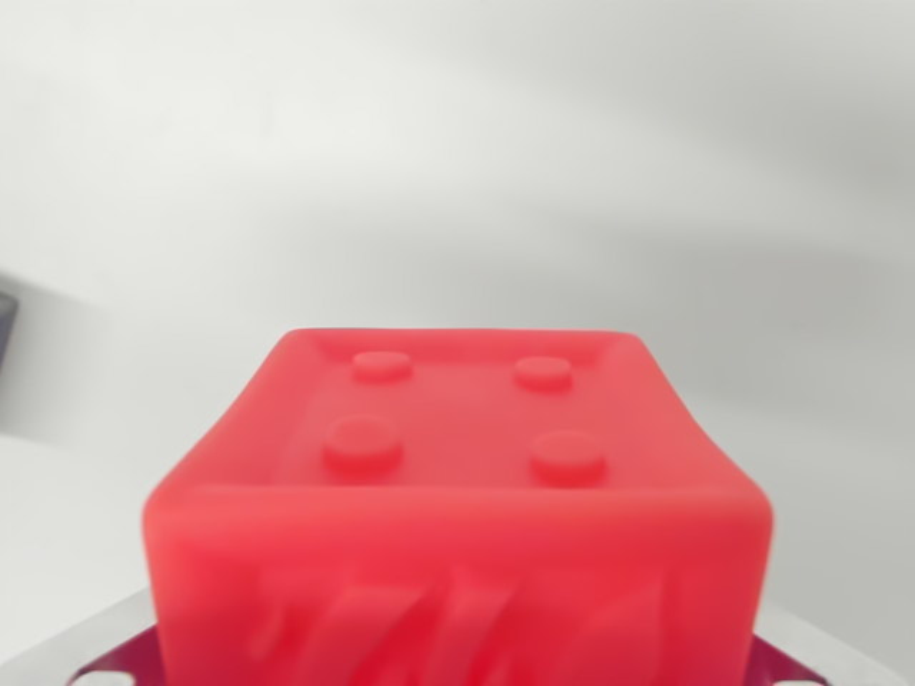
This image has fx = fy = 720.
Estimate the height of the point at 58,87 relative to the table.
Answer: 0.0 centimeters.
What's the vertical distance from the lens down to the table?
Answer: 23.6 centimeters.
